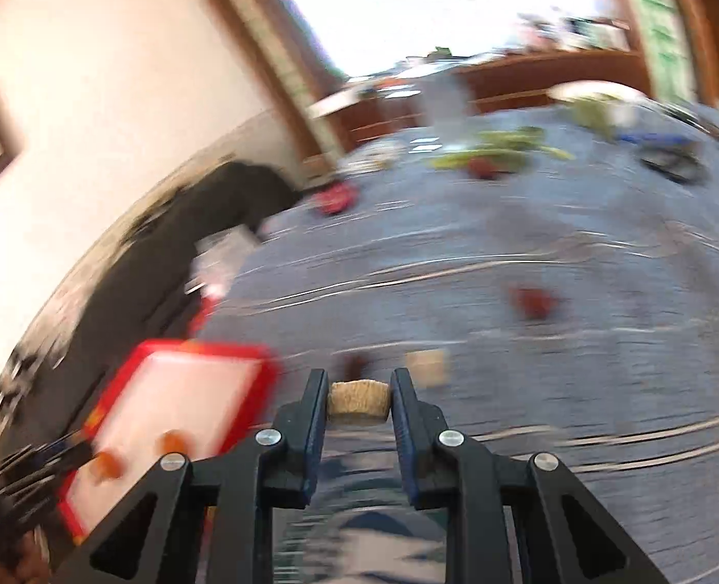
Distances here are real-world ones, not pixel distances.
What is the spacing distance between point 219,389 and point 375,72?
1.350 m

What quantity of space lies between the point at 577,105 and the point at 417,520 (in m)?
0.503

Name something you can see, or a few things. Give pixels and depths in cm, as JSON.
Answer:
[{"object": "tan fruit", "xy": [359, 404], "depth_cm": 11.0}]

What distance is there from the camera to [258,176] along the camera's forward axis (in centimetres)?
125.8

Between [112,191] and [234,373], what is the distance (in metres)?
1.254

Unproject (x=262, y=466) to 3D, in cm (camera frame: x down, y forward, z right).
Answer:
(4.1, 6.4, -2.3)

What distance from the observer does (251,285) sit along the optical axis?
406mm

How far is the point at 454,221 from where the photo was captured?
0.305 metres

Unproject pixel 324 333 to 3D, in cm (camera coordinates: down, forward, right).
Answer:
(3.6, 27.0, -3.0)

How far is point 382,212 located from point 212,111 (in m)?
1.393

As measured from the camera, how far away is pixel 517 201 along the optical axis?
26.0cm

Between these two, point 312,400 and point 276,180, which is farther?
point 276,180

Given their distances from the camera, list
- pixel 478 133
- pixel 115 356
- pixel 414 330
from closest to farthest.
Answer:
pixel 414 330 < pixel 478 133 < pixel 115 356

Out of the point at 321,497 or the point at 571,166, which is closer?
the point at 321,497

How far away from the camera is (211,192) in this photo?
1131 millimetres

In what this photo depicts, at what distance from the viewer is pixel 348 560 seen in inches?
4.82

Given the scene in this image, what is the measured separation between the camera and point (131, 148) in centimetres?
100.6

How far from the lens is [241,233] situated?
895mm
